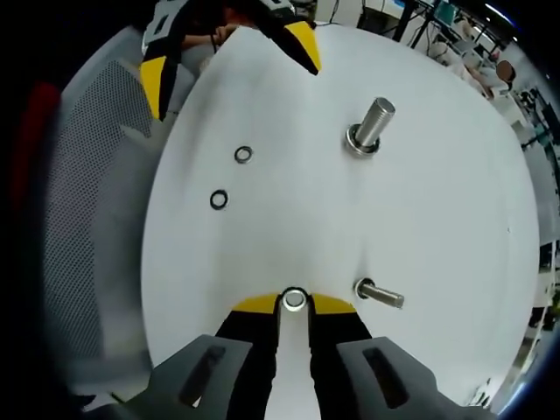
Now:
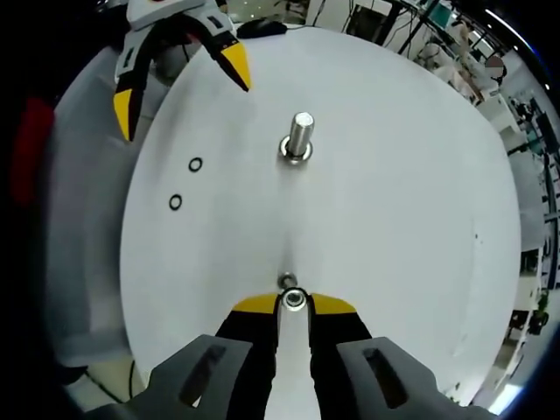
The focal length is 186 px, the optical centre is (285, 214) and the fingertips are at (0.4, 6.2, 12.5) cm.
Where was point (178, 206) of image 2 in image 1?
[223, 204]
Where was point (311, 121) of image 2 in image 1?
[393, 107]
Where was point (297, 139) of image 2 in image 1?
[370, 128]
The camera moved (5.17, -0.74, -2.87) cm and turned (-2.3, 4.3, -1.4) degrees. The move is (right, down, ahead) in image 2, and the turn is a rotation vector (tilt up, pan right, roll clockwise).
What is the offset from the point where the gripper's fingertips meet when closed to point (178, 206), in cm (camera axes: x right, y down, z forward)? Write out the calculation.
In image 1: (223, 204)
Lens distortion: too large to triangulate
Depth ≈ 18.6 cm
Right of the camera ≈ -12.1 cm
Down from the camera ≈ -0.9 cm
Offset = (right, down, depth) - fingertips = (-12.1, -0.9, 18.6) - (0.4, 6.2, 12.5) = (-12.5, -7.1, 6.1) cm
Would closing now pinch that exact spot? no
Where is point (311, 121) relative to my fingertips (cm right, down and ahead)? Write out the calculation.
In image 1: (393, 107)
Lens distortion: too large to triangulate
Depth ≈ 14.1 cm
Right of the camera ≈ 2.2 cm
Down from the camera ≈ -7.8 cm
Offset = (right, down, depth) - fingertips = (2.2, -7.8, 14.1) - (0.4, 6.2, 12.5) = (1.8, -14.0, 1.6) cm
Would closing now pinch that exact spot? no
